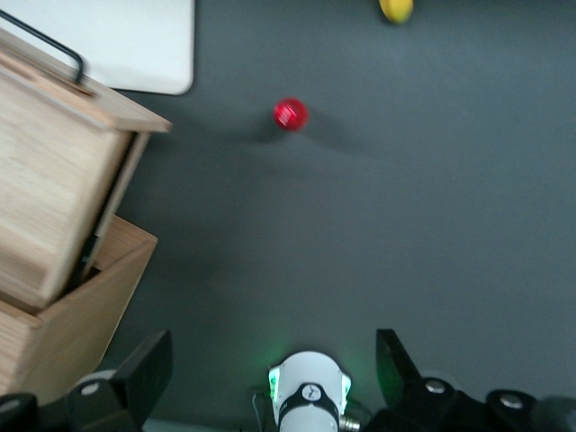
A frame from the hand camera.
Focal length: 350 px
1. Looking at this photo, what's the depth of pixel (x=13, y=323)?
15.6 inches
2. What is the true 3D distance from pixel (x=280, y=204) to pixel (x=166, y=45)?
14.2 inches
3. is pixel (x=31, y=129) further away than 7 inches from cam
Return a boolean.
true
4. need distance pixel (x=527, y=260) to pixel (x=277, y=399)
23.7 inches
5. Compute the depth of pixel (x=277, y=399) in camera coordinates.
28.6 inches
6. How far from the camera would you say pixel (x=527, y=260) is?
28.5 inches
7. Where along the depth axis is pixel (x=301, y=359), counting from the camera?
30.8 inches
